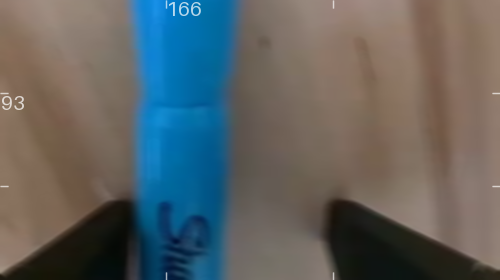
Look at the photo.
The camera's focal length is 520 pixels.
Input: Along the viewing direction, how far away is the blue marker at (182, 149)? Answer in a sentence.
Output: The z-distance from the camera to the blue marker at (182, 149) is 3.3 inches.
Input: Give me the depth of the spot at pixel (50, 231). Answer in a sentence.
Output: The camera depth at the spot at pixel (50, 231) is 4.1 inches.
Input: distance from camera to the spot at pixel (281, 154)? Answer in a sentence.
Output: The z-distance from the camera to the spot at pixel (281, 154) is 4.1 inches.
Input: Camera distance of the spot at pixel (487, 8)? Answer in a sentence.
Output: From the lens, the spot at pixel (487, 8) is about 3.9 inches away.
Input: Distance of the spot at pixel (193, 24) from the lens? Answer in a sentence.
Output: The camera sees the spot at pixel (193, 24) at a depth of 3.1 inches.
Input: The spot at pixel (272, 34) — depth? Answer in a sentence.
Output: Seen from the camera, the spot at pixel (272, 34) lies at a depth of 3.8 inches.
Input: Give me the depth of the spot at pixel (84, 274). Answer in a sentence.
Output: The depth of the spot at pixel (84, 274) is 2.8 inches.
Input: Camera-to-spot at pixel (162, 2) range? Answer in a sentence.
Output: The distance between the lens and the spot at pixel (162, 2) is 3.0 inches.
